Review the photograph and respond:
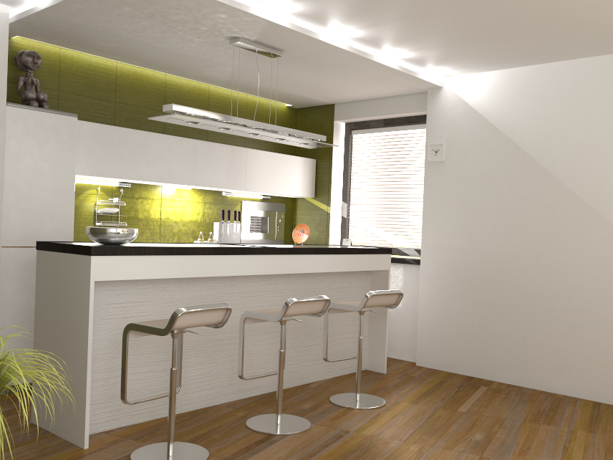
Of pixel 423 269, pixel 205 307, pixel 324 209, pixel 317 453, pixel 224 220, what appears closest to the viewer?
pixel 205 307

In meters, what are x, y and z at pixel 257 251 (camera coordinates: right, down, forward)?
(-0.35, 0.15, 4.48)

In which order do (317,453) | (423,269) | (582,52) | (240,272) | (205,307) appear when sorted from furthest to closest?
1. (423,269)
2. (582,52)
3. (240,272)
4. (317,453)
5. (205,307)

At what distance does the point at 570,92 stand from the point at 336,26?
2.07 m

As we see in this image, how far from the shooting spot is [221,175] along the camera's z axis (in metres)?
6.15

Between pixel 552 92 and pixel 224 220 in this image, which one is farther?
pixel 224 220

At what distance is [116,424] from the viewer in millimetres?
3921

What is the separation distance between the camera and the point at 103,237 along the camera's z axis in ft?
12.7

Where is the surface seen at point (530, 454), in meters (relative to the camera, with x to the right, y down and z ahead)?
(1.32, 1.33, 3.72)

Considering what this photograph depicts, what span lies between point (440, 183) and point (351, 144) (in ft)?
4.75

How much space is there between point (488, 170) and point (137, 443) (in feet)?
12.2

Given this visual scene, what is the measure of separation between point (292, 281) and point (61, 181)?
192 cm

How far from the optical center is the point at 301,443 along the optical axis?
376cm

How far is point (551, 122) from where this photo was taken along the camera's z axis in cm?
530

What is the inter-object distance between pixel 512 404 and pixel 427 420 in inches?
35.2

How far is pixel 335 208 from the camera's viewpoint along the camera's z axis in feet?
23.3

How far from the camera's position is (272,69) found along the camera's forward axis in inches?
220

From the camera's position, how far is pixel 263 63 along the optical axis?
542 cm

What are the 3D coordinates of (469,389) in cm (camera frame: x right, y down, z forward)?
(135, 132, 525)

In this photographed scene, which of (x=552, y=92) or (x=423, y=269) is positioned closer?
(x=552, y=92)

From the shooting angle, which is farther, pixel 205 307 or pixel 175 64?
pixel 175 64

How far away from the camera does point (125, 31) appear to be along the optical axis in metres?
4.67

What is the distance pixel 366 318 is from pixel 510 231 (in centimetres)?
149
